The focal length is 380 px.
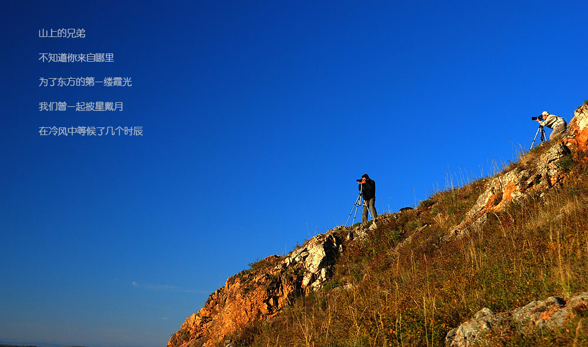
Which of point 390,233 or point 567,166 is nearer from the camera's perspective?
point 567,166

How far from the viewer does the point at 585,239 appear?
25.6ft

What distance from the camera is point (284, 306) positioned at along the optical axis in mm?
14250

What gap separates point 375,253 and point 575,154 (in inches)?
299

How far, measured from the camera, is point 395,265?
1244 cm

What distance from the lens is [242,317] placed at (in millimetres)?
14508

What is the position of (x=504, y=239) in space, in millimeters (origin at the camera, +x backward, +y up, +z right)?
(-10016, -1737, 5559)

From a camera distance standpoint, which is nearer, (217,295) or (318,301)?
(318,301)

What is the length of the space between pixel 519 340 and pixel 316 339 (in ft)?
14.6

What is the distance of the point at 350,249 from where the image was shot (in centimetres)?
1562

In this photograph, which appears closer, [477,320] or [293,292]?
[477,320]

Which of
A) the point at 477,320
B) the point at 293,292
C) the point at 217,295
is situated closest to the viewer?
the point at 477,320

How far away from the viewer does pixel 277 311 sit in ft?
46.7

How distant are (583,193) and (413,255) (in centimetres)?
504

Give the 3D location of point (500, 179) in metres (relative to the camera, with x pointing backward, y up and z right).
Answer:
(-13.97, -0.24, 7.58)

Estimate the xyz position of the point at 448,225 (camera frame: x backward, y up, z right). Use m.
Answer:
(-13.95, -1.90, 5.69)

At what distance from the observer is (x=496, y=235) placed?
10688mm

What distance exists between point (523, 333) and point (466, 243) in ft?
18.5

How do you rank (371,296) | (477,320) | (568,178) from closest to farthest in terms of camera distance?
(477,320) → (371,296) → (568,178)

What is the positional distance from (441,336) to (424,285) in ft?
7.96

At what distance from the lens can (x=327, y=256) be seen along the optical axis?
15.5 metres

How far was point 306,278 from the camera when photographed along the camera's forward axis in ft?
49.1

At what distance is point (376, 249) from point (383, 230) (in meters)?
1.35
